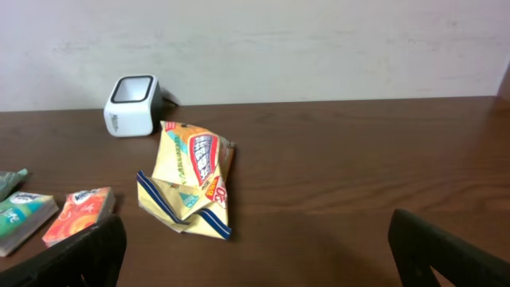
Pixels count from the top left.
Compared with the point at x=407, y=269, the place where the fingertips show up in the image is higher.
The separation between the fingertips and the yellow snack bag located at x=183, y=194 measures 21.0 cm.
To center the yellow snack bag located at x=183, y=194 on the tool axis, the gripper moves 7.8 cm left and 10.1 cm down.
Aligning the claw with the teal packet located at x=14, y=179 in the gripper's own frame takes 35.1 cm left and 13.5 cm down.
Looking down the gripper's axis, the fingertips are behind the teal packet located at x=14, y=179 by 24.5 cm.
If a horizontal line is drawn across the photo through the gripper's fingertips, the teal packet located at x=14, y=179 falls above it.
